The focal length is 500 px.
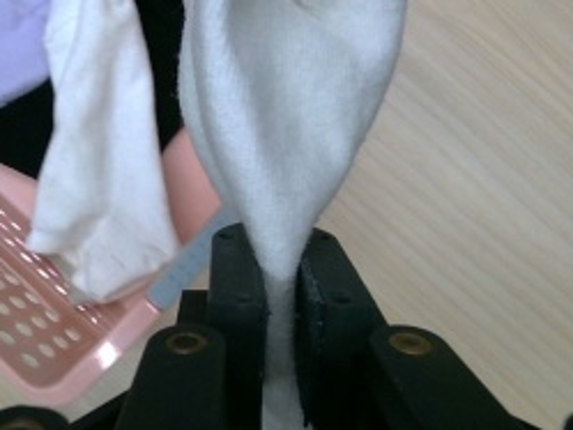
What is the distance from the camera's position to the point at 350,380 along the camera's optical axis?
8.0 cm

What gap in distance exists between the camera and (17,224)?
0.274 metres

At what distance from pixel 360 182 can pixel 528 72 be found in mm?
110

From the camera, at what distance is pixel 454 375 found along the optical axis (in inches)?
2.58

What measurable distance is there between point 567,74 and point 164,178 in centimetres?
23.0

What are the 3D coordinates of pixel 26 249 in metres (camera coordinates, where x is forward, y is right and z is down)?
(0.274, -0.151, 0.020)

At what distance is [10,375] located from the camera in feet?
0.633

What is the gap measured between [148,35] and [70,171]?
88mm

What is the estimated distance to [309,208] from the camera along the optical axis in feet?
0.310

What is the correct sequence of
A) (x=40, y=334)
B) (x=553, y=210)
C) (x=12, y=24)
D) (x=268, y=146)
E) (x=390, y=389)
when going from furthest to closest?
(x=553, y=210), (x=12, y=24), (x=40, y=334), (x=268, y=146), (x=390, y=389)

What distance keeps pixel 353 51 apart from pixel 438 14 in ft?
0.740

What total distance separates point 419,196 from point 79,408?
0.230m

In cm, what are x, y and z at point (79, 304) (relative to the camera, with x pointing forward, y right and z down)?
(26.3, -11.4, 4.9)

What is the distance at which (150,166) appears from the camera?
0.260 metres

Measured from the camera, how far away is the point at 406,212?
11.40 inches

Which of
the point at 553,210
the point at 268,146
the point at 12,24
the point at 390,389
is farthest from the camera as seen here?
the point at 553,210

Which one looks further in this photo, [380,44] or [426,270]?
[426,270]

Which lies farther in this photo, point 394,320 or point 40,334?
point 394,320

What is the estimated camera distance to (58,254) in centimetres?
25.9

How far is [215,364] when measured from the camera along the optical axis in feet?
0.214

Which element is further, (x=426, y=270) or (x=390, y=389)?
(x=426, y=270)

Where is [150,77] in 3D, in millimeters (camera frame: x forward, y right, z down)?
(263, -73, -74)

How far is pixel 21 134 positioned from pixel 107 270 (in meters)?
0.086
